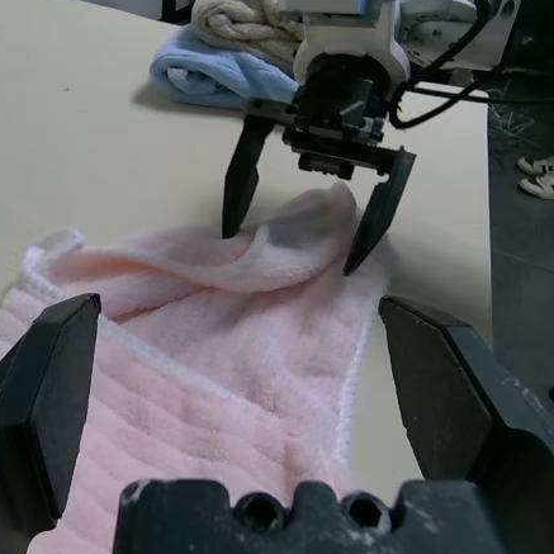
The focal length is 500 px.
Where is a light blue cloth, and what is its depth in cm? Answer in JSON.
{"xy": [202, 75], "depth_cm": 49.4}
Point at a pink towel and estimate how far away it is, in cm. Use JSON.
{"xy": [230, 342], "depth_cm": 26.6}
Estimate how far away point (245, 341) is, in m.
0.268
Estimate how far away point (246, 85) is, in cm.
49.2
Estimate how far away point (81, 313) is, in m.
0.113
